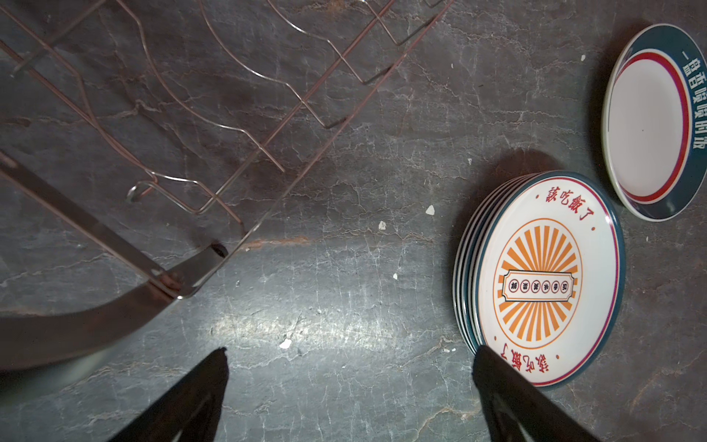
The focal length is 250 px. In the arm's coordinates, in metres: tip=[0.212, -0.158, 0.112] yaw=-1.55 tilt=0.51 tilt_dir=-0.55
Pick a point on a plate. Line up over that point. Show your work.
Plate: pixel (642, 100)
Going straight down, the gripper lands at: (308, 283)
Offset right in the image ≈ 0.384 m
Offset up in the image ≈ 0.172 m
Image right, in the arm's axes = (cos(yaw), sin(yaw)) = (cos(-1.55), sin(-1.55)) = (0.021, -1.000)
Image up, in the arm's axes = (-sin(yaw), cos(yaw)) = (1.000, 0.021)
Move = offset right × image right + offset up × image up = 0.384 × (0.021, -1.000) + 0.172 × (1.000, 0.021) = (0.180, -0.380) m
Target = tip + move = (0.212, -0.158) + (0.180, -0.380) = (0.392, -0.538) m
Length of the move = √(0.180² + (-0.380)²) = 0.420 m
Lined up before moving (within 0.02 m)? 0.420 ≥ 0.02, so no
